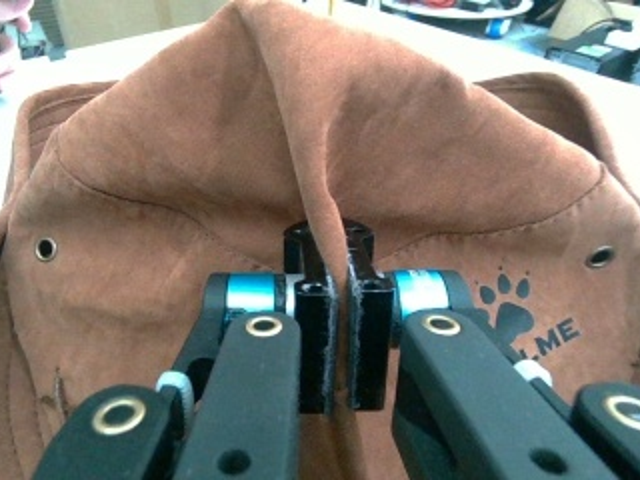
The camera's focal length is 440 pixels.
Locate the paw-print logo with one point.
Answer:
column 505, row 305
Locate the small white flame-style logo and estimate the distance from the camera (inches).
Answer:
I don't see any small white flame-style logo in this image.
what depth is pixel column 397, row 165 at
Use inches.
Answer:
about 5.2 inches
